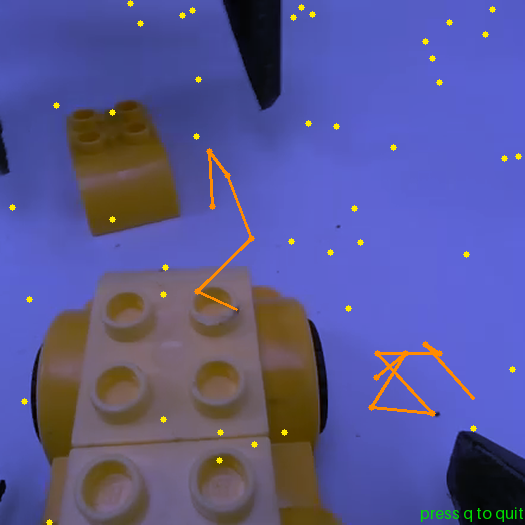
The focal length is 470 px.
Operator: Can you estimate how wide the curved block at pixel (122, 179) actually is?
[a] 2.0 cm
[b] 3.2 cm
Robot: b
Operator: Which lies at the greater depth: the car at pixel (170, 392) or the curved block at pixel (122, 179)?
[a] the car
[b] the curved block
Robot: b
